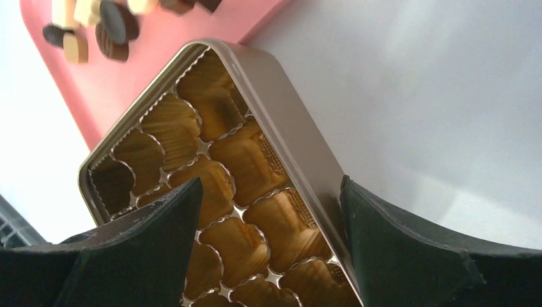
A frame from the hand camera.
Along the gripper's forward direction, how far do the fingertips have left to the pink tray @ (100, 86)? (in inches) Number only. Answer: 5.7
Along the gripper's axis, how far is the chocolate @ (116, 51) ahead of the jaws? (in inches) Number only. Answer: 5.5
How far sideways must you move the gripper to be aligned with the pink tray? (in inches) Answer: left: 6.8
